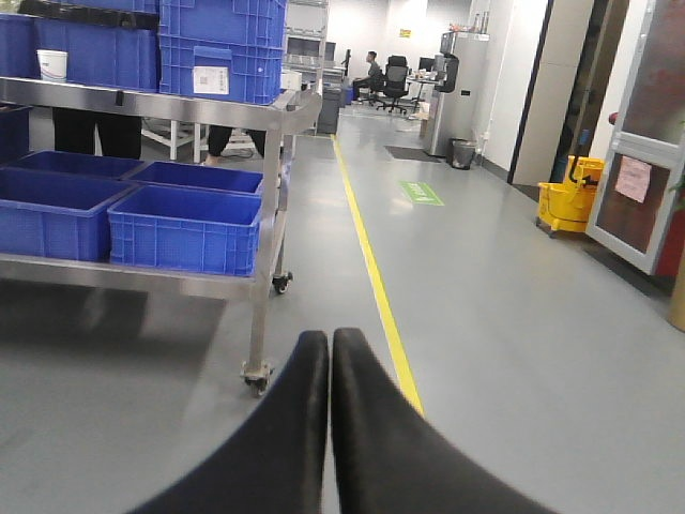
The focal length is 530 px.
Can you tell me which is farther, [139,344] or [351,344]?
[139,344]

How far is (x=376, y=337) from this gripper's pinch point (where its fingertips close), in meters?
1.965

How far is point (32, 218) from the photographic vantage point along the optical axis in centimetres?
141.5

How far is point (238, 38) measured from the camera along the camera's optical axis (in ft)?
4.699

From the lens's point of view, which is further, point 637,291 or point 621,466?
point 637,291

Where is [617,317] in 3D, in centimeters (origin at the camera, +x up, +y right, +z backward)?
(-38.9, 133.4, -251.0)

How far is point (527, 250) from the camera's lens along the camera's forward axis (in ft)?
10.838

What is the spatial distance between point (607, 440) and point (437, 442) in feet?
6.115

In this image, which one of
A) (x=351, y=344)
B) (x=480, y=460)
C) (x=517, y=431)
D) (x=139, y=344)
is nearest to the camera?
(x=351, y=344)

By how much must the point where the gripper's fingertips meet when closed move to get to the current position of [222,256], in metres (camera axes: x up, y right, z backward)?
(-0.032, -0.315, -1.382)

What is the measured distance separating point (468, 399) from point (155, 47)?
1.436m

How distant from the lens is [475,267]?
2.923 metres

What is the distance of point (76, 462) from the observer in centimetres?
129.9

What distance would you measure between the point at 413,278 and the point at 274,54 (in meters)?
1.460

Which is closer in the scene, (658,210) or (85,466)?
(85,466)

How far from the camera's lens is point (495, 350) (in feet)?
6.817

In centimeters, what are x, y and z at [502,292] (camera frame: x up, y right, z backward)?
(-28.7, 83.7, -262.0)

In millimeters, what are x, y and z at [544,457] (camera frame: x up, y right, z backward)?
(-638, 604, -1529)

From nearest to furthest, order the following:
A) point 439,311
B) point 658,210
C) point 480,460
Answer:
point 480,460
point 439,311
point 658,210

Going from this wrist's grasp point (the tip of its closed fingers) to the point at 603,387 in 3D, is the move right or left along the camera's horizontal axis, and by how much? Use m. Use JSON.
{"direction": "right", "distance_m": 0.974}

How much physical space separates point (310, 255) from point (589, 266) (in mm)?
1685

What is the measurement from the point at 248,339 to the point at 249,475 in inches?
74.99

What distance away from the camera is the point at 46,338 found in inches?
69.64

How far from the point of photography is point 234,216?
5.827ft

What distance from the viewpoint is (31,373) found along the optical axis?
1594 mm

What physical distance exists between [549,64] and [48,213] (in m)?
4.564

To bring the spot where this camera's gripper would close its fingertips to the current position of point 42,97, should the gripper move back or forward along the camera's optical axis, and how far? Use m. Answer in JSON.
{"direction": "forward", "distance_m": 1.175}
